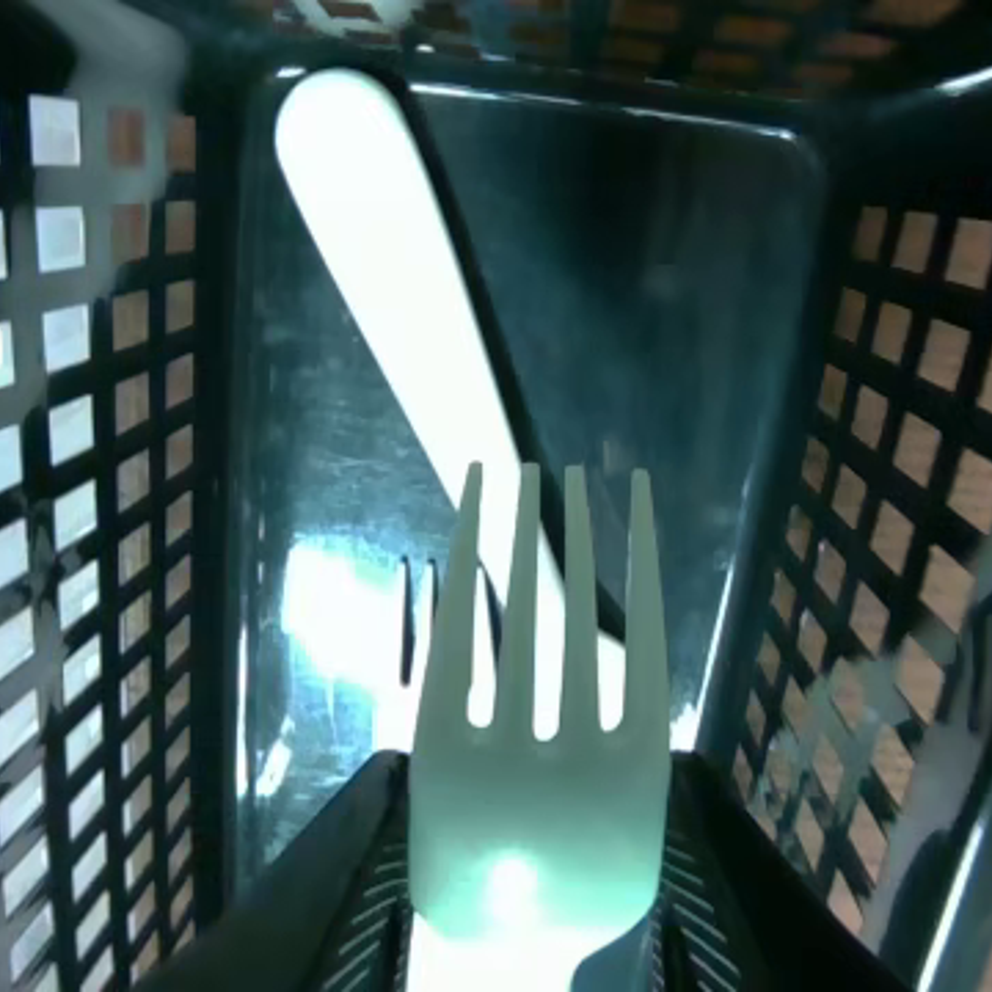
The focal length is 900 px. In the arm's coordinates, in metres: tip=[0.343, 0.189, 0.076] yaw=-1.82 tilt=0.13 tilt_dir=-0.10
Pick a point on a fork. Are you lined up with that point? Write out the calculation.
Fork: at (533, 811)
Spot straight below the gripper: (527, 820)
Offset right in the picture ≈ 0.001 m
Offset up in the picture ≈ 0.005 m
Picture right, in the arm's axes = (cos(yaw), sin(yaw)) = (cos(-1.82), sin(-1.82)) = (-0.247, -0.969)
Picture up, in the arm's axes = (-sin(yaw), cos(yaw)) = (0.969, -0.247)
Move = offset right * picture right + offset up * picture up = 0.001 * (-0.247, -0.969) + 0.005 * (0.969, -0.247) = (0.005, -0.002) m
Target = tip + move = (0.343, 0.189) + (0.005, -0.002) = (0.348, 0.187) m
Length of the move = sqrt(0.005^2 + (-0.002)^2) = 0.005 m
Lined up (within 0.02 m)? 0.005 < 0.02, so yes
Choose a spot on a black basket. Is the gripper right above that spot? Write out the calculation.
Black basket: at (872, 230)
Spot straight below the gripper: (527, 820)
Offset right in the picture ≈ 0.052 m
Offset up in the picture ≈ 0.060 m
Picture right, in the arm's axes = (cos(yaw), sin(yaw)) = (cos(-1.82), sin(-1.82)) = (-0.247, -0.969)
Picture up, in the arm's axes = (-sin(yaw), cos(yaw)) = (0.969, -0.247)
Move = offset right * picture right + offset up * picture up = 0.052 * (-0.247, -0.969) + 0.060 * (0.969, -0.247) = (0.045, -0.065) m
Target = tip + move = (0.343, 0.189) + (0.045, -0.065) = (0.388, 0.124) m
Length of the move = sqrt(0.045^2 + (-0.065)^2) = 0.079 m
Lined up (within 0.02 m)? 0.079 >= 0.02, so no
